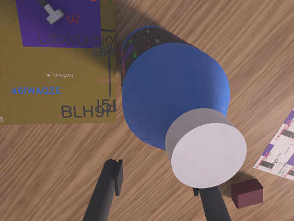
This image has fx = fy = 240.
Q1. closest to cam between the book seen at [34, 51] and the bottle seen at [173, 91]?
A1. the bottle

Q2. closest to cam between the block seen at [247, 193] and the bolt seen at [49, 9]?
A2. the bolt

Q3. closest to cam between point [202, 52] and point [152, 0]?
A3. point [202, 52]

